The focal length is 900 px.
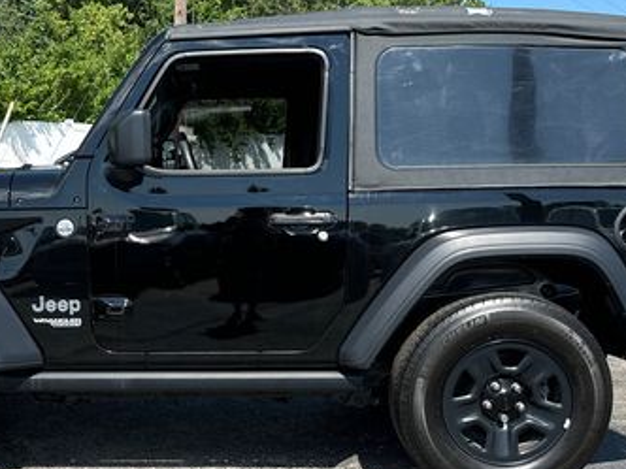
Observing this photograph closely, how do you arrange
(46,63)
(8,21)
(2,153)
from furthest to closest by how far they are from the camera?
(8,21), (46,63), (2,153)

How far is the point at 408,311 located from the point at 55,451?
1.86 meters

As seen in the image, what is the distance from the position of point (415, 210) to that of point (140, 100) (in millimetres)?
1196

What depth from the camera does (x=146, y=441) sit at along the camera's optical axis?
14.2ft

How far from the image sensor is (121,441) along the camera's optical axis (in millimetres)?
4331

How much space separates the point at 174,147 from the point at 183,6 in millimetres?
16707

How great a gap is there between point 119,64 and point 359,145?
849 inches

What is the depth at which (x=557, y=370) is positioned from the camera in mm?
3731

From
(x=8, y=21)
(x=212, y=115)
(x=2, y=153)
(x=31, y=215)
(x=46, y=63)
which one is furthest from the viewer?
(x=8, y=21)

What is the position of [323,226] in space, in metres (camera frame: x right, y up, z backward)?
(0.04, 0.03, -3.64)

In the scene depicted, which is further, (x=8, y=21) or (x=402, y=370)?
(x=8, y=21)

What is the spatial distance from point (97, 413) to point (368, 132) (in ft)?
7.33

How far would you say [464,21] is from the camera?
3.80m

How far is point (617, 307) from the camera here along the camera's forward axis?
3.80 metres

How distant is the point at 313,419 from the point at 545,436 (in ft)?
4.80

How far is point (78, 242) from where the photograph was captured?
3548mm

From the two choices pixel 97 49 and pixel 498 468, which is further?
pixel 97 49

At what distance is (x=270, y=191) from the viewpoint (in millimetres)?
3640

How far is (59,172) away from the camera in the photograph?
3620 mm

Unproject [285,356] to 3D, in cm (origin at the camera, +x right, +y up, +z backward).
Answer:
(-11, -51, -372)

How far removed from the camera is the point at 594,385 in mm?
3694

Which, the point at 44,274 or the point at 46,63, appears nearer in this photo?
the point at 44,274

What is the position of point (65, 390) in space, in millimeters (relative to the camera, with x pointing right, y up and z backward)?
(-1017, -640, -3573)
